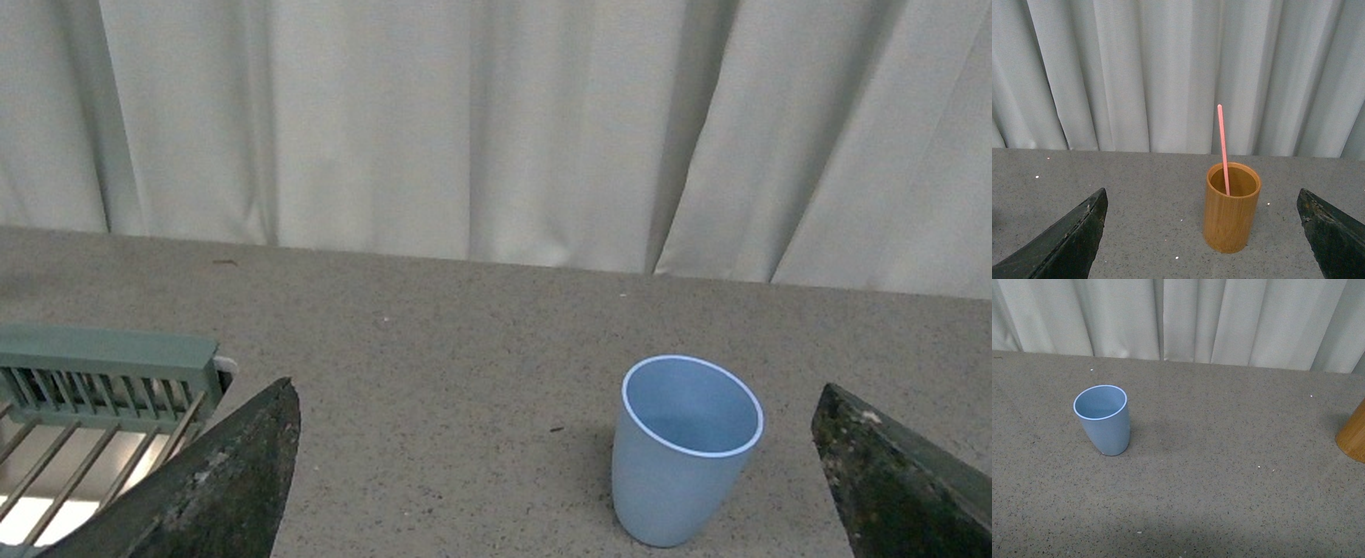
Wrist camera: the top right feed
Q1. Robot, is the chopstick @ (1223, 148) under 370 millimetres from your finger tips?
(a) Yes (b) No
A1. (a)

